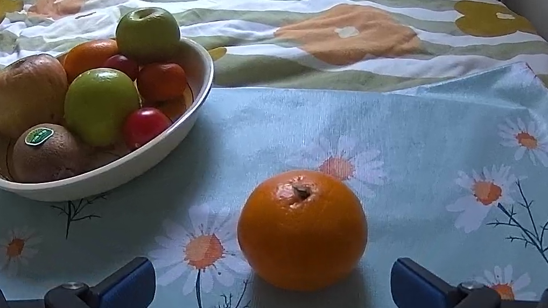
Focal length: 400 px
The green apple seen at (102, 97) is fixed in place; which horizontal direction should the orange seen at (302, 223) be shifted to reach it?
[A] right
[B] left
-> B
Looking at this image, is the orange seen at (302, 223) narrow enough for a gripper whose fingers open to 1.2 in?
[A] Yes
[B] No
-> B
Left or right: which way does the green apple travel to reach the daisy-print cloth seen at (473, 177) in this shot?
[A] right
[B] left
-> A
Up or down in the image: which way must the orange seen at (302, 223) move to reach the green apple?
[A] up
[B] down
-> A
Image question: is the daisy-print cloth seen at (473, 177) up or down from the green apple?
[A] down
[B] up
-> A
Along the camera's depth axis, is the green apple closer or farther than the orange seen at (302, 223)?
[A] closer
[B] farther
-> B
